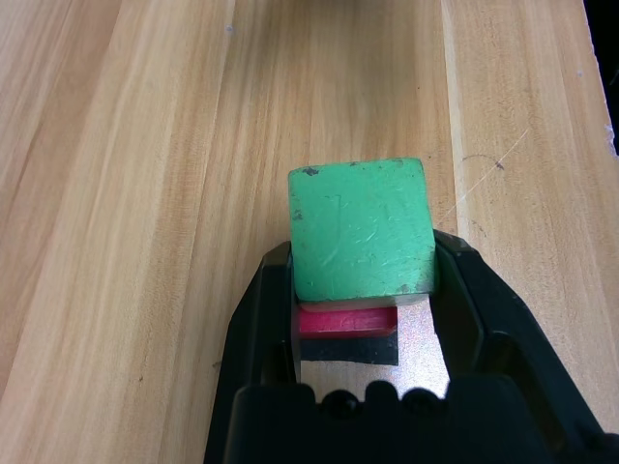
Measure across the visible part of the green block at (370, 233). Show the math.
Real size ≈ 4.1 cm
Edges: (291, 240), (432, 228)
Apparent size = √((432 - 291)² + (240 - 228)²) = 142 px
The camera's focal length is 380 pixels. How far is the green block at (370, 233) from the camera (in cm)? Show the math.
Distance from the camera = focal length × real size / apparent size = 380 × 4.1 / 142 = 11.0 cm
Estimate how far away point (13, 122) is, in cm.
22.9
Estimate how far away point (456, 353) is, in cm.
9.4
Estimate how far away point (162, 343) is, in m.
0.187
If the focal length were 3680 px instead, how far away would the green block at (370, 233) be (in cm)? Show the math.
Distance from the camera = focal length × real size / apparent size = 3680 × 4.1 / 142 = 106.3 cm
